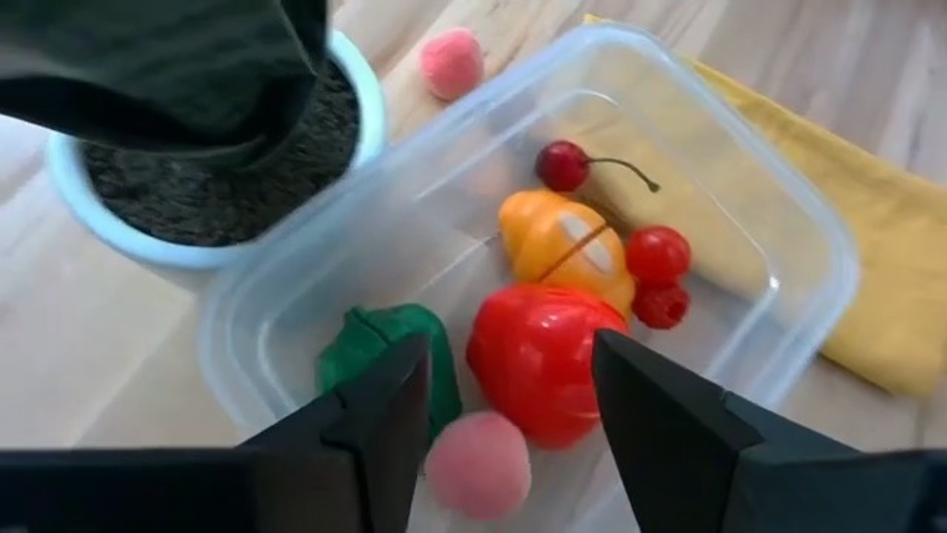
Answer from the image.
Width across the red cherry at (656, 249), please.
=> Maybe 1.0 inches.
How much distance separates the camera from the small round pink toy fruit at (452, 57)?
=> Looks like 9.1 inches.
how far apart the tupperware at (389, 243) and the small round pink toy fruit at (452, 57)
=> The distance is about 3.8 inches.
